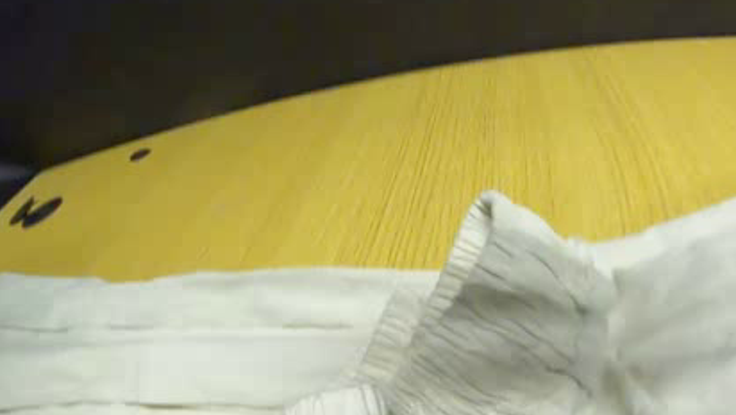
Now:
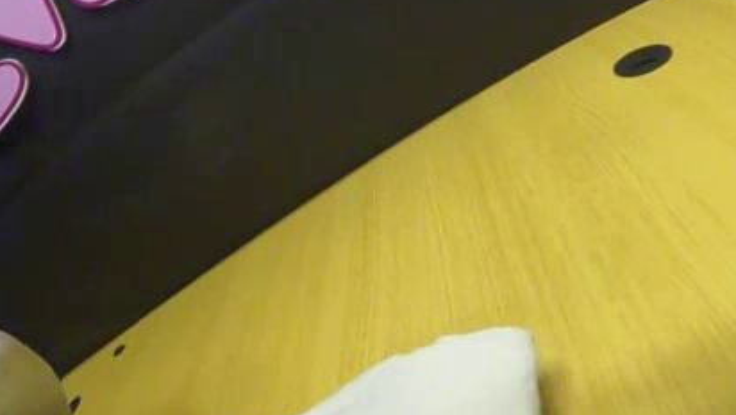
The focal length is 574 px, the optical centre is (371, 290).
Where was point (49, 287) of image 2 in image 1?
[112, 44]
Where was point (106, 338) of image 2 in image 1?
[129, 136]
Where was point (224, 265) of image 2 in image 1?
[354, 93]
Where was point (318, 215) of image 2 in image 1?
[525, 76]
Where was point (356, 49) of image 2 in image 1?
out of view
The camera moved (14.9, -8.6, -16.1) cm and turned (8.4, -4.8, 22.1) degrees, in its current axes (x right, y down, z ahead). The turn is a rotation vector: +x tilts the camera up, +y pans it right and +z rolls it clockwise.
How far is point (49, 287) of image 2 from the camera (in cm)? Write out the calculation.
In image 1: (112, 44)
Lens distortion: too large to triangulate
Depth by eye ≈ 67.5 cm
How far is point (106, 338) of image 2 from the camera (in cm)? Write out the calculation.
In image 1: (129, 136)
Lens distortion: too large to triangulate
Depth by eye ≈ 76.4 cm
